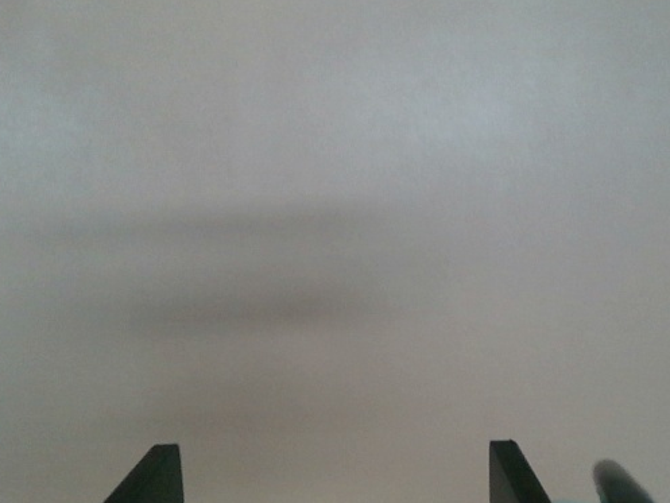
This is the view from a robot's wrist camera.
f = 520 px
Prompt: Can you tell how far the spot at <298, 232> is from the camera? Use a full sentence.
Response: The distance from the camera to the spot at <298, 232> is 61.3 cm.

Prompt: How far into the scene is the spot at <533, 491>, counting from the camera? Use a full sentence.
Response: The spot at <533, 491> is at a depth of 11.5 cm.

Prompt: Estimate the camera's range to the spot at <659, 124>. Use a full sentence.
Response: The spot at <659, 124> is at a depth of 56.1 cm.

